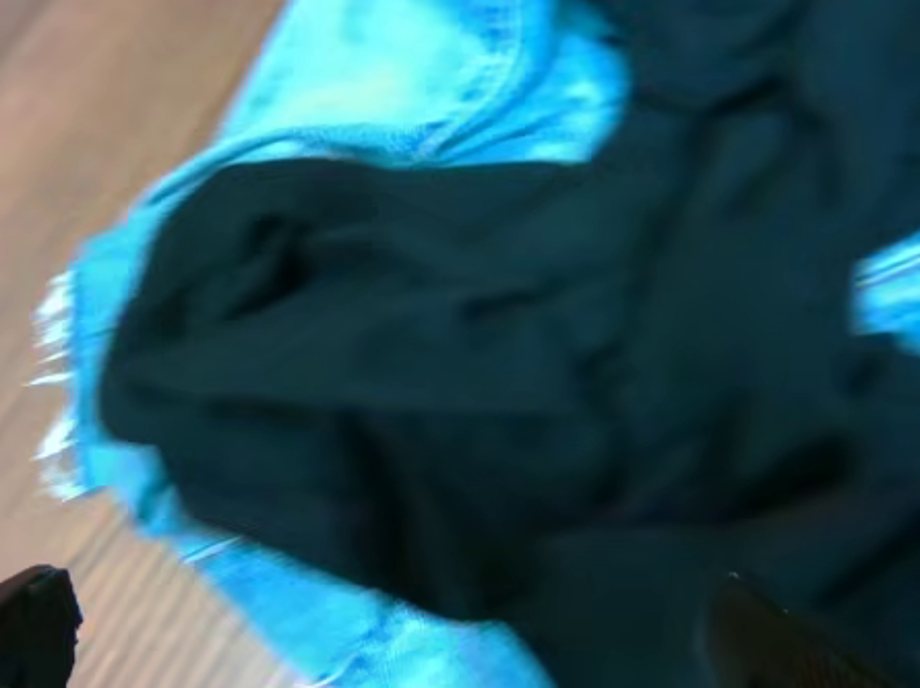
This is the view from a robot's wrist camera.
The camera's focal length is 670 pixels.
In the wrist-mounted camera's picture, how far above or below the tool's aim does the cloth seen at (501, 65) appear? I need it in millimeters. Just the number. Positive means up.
+67
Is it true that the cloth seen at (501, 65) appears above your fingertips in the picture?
yes
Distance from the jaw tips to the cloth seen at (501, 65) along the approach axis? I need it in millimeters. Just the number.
201
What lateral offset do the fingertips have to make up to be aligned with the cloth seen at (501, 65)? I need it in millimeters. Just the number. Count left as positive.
-41
